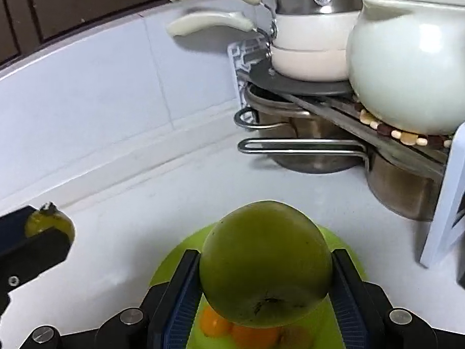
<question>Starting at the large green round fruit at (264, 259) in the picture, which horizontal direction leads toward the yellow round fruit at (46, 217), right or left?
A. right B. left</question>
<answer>B</answer>
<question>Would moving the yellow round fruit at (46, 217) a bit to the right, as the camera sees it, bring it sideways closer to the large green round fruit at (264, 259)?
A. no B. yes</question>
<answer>B</answer>
